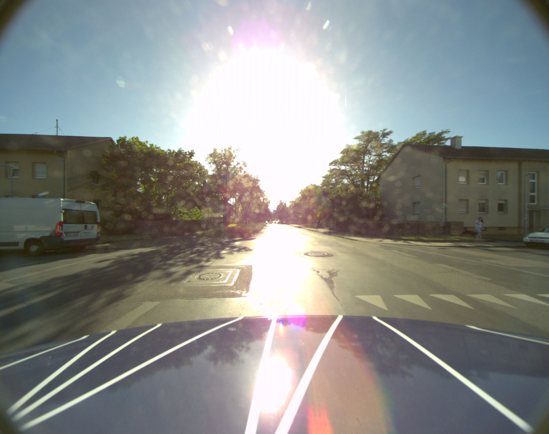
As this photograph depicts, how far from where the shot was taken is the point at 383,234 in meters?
16.6

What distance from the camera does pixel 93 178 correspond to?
17.3 metres

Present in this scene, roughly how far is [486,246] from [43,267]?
21854mm

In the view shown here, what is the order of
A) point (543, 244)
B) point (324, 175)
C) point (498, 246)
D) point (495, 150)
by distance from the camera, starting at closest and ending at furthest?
point (543, 244) → point (498, 246) → point (495, 150) → point (324, 175)

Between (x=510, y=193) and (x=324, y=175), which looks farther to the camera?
(x=324, y=175)

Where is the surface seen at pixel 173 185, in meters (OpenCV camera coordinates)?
(-9.62, -3.14, 18.10)

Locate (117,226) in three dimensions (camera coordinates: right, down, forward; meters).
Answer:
(-12.06, 0.56, 14.66)

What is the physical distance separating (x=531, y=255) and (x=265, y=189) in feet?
110

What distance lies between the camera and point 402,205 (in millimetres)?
22833

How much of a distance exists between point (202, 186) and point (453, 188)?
26.7m

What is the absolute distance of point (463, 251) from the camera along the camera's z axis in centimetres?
1047

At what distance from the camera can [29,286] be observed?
4.94m

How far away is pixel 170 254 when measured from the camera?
9.01 m

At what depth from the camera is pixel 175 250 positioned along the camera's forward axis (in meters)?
10.4

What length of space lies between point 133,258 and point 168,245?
441cm

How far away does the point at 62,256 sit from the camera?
29.1 feet

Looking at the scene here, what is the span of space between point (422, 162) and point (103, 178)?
31.2 metres

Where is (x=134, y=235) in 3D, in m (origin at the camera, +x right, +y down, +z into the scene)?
(-11.29, 1.30, 15.46)

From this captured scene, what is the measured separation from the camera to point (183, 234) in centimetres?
2007

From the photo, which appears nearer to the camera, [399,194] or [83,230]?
[83,230]

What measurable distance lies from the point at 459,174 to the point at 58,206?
28576mm

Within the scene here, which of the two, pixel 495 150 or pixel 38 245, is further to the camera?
pixel 495 150

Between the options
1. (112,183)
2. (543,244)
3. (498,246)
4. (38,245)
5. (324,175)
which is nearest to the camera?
(38,245)
